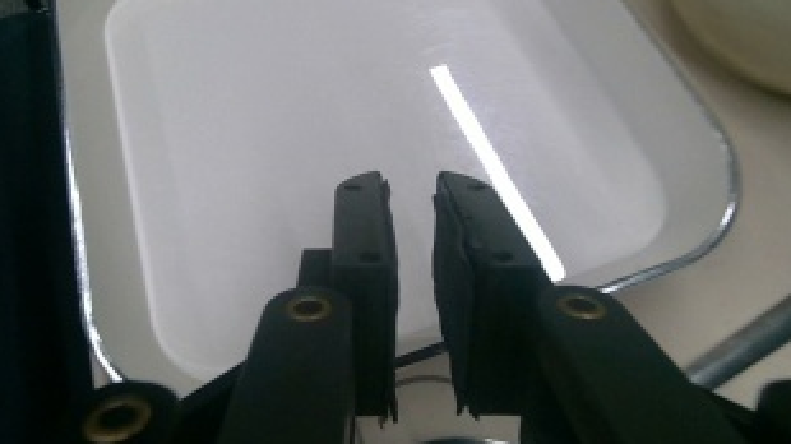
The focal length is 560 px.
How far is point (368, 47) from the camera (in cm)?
16.8
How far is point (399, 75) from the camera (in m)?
0.163
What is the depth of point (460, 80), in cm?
16.3
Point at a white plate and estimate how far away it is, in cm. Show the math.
Location: (330, 24)
Opposite edges: (76, 169), (662, 59)
Apparent span = √((662 − 76)² + (169 − 59)²) = 596 px
Actual span ≈ 16.8 cm
Distance from the camera = focal length × actual span ÷ apparent span = 560 × 16.8 ÷ 596 = 15.8 cm
